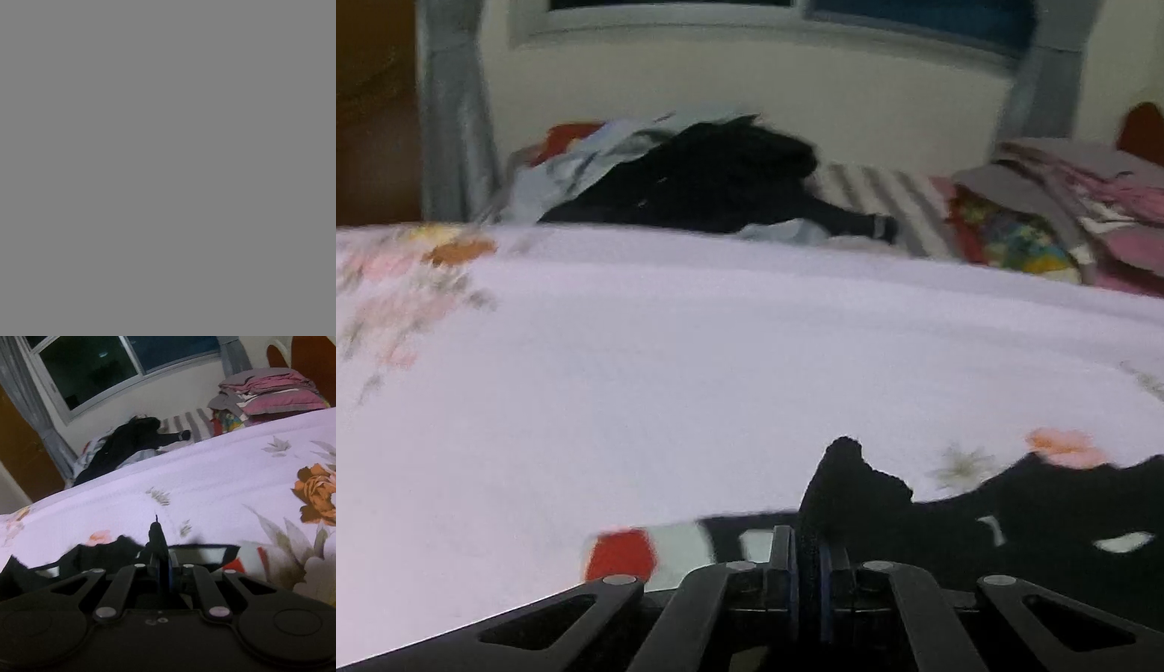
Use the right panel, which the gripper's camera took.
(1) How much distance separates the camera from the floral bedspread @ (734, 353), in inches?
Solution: It's about 12 inches away.
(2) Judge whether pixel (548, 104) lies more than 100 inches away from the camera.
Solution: No.
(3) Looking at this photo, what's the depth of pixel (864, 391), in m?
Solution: Close to 0.29 meters.
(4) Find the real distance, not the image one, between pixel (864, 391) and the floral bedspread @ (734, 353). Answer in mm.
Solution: About 75 millimeters.
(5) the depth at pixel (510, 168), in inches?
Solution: Depth: 63 inches.
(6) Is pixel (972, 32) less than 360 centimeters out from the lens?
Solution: Yes.
